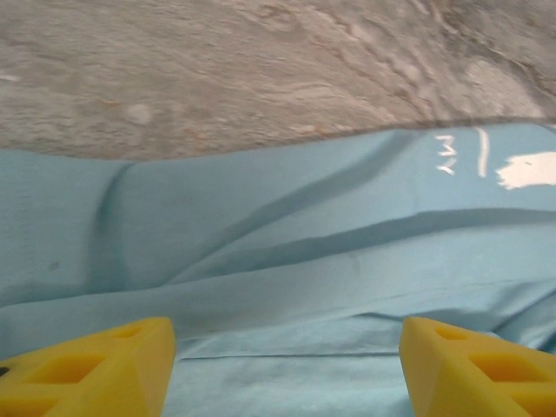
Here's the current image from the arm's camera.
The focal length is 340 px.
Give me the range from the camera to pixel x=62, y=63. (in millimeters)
Approximately 151 mm.
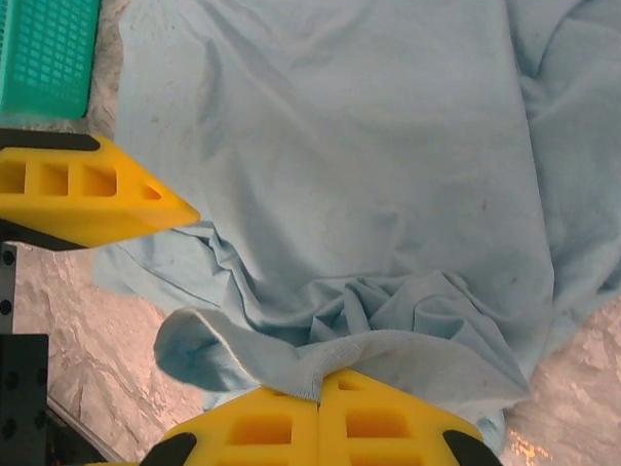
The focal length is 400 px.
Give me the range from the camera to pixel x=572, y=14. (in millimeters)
Approximately 211 mm.
